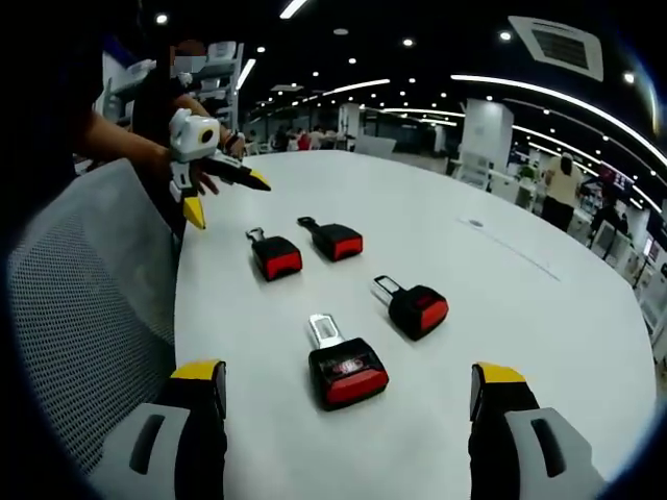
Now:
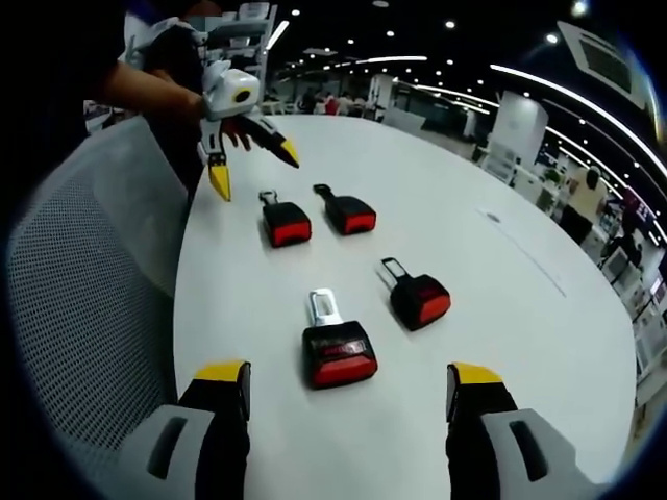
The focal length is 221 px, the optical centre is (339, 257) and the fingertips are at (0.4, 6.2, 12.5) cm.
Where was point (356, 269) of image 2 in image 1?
[351, 291]
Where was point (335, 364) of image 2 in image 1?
[345, 381]
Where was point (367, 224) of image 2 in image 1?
[355, 248]
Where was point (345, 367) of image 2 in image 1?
[356, 382]
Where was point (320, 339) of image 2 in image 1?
[327, 359]
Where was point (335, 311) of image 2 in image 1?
[336, 333]
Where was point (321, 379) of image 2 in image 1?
[334, 398]
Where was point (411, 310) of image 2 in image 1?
[411, 321]
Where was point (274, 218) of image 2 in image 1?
[265, 252]
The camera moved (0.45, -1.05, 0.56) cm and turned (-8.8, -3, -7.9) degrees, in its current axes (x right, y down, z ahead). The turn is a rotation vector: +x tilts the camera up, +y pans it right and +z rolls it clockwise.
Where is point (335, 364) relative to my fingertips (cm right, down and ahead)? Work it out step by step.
In image 1: (345, 381)
Lens distortion: too large to triangulate
Estimated depth ~ 13.9 cm
Right of the camera ~ -0.3 cm
Down from the camera ~ 7.3 cm
From the fingertips = (right, down, depth) - fingertips = (-0.3, 7.3, 13.9) - (0.4, 6.2, 12.5) = (-0.7, 1.1, 1.4) cm
Between the fingers? maybe
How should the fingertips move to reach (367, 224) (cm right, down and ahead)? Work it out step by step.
In image 1: (355, 248)
Lens distortion: small
Without the rotation = (355, 248) rotated by (8.8, 3, 7.9) degrees = (371, 217)
Parallax in y = 217 - 224 = -7 px, too small to triangulate
Estimated depth ~ 29.2 cm
Right of the camera = (x - centre x) * depth / focal length = (367 - 339) * 29.2 / 221 = 3.7 cm
Down from the camera = (y - centre y) * depth / focal length = (224 - 257) * 29.2 / 221 = -4.4 cm
From the fingertips = (right, down, depth) - fingertips = (3.7, -4.4, 29.2) - (0.4, 6.2, 12.5) = (3.3, -10.6, 16.7) cm
Between the fingers? no
